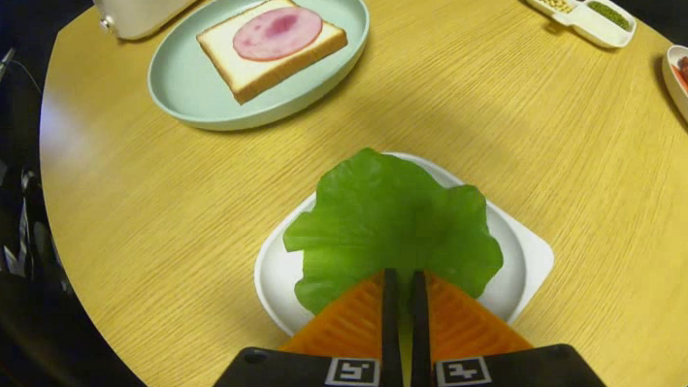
Give me the depth of the leafy greens seen at 386,223.

16.5 centimetres

Give me the depth of the green plate seen at 207,96.

24.0 centimetres

Give me the depth of the point at 373,291.

13.2 centimetres

Give me the depth of the point at 166,223.

21.0 centimetres

Give me the depth of the round wooden table seen at 460,108.

21.9 centimetres

